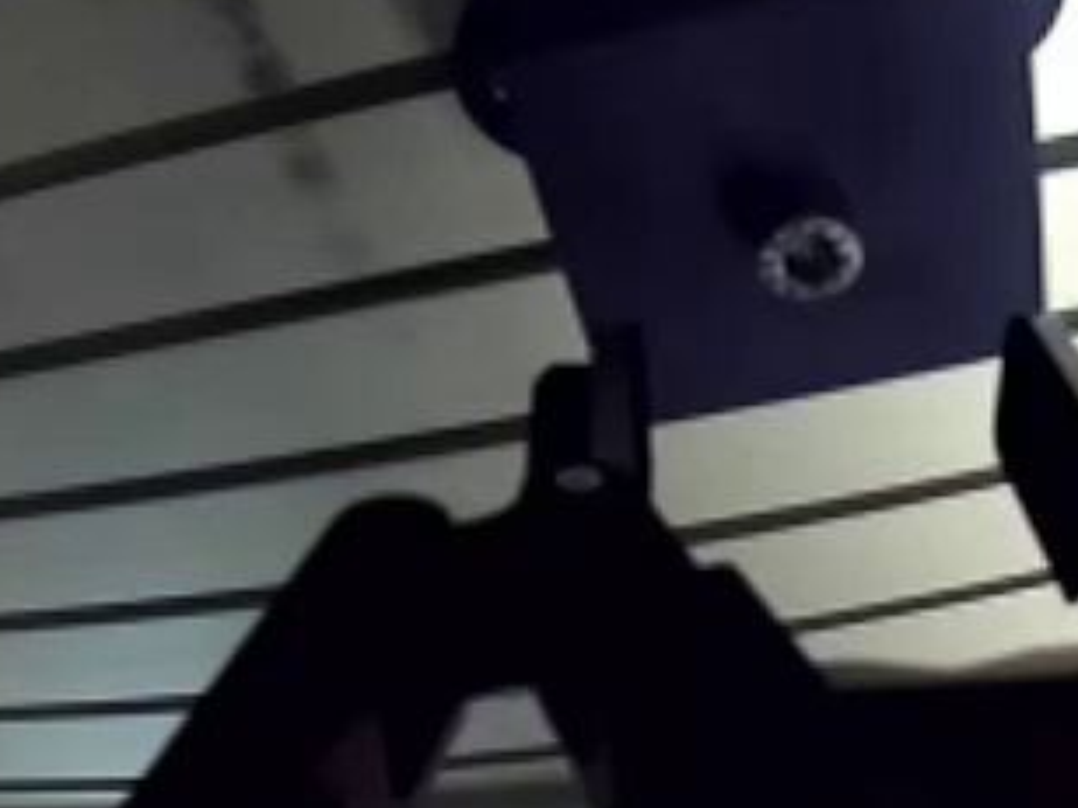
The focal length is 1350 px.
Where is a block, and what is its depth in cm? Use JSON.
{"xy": [761, 85], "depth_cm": 18.5}
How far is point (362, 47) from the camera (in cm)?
26.0
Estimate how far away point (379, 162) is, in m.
0.278
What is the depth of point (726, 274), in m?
0.205
